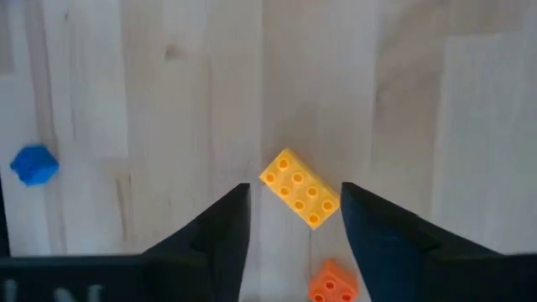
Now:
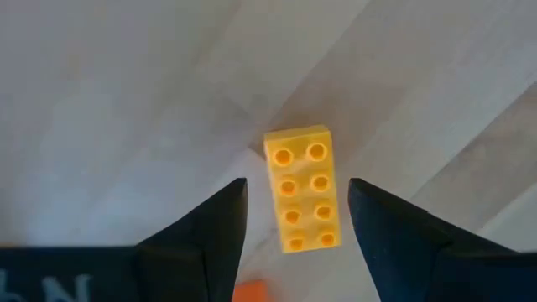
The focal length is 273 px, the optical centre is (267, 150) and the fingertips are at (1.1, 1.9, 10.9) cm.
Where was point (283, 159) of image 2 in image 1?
[271, 179]
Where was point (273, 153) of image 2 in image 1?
[265, 178]
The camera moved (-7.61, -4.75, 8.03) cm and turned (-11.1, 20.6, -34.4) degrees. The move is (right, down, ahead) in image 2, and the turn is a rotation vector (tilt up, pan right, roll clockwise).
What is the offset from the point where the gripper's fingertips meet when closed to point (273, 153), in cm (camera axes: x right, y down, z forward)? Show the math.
Same point in image 1: (265, 178)
Lens distortion: small
Without the rotation = (265, 178) rotated by (11.1, -20.6, 34.4) degrees = (167, 91)
Parallax in x = 167 - 273 = -106 px
Pixels from centre = 167 - 267 = -100 px
Depth = (focal length * move right - pixels from centre * move ahead) / parallax = (273 * (-7.61) - (-100) * 8.03) / (-106) = (-2077.53 - (-803)) / (-106) = -1274.53 / (-106) = 12.0 cm
Right of the camera = (x - centre x) * depth / focal length = (273 - 267) * 12.0 / 273 = 0.3 cm
Down from the camera = (y - centre y) * depth / focal length = (153 - 150) * 12.0 / 273 = 0.1 cm
Offset = (right, down, depth) - fingertips = (0.3, 0.1, 12.0) - (1.1, 1.9, 10.9) = (-0.8, -1.8, 1.1) cm
If I closed now, would that point be between the fingertips? no
